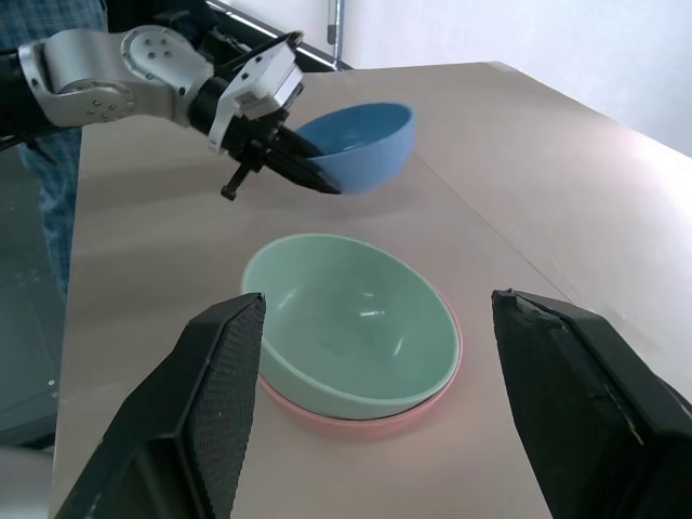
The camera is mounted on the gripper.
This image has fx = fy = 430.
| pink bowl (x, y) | (364, 425) |
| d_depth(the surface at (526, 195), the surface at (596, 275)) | 9.3 cm. |
